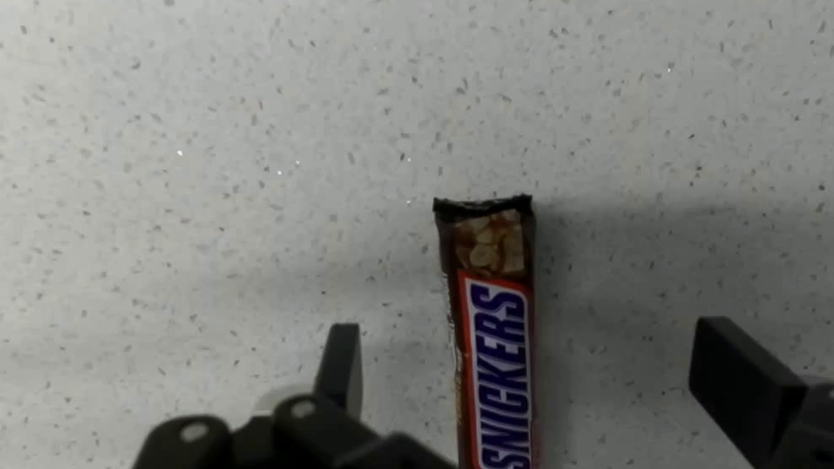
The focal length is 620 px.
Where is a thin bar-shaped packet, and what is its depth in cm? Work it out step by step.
Position in the image: (485, 228)
Edges: (453, 342), (534, 334)
Span in pixels = √((534 - 453)² + (342 - 334)²) = 81 px
Physical span ≈ 2.8 cm
Depth = focal length · physical span / span in pixels = 620 · 2.8 / 81 = 21.4 cm
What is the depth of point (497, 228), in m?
0.202
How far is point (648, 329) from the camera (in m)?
0.235
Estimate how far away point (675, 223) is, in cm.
22.3
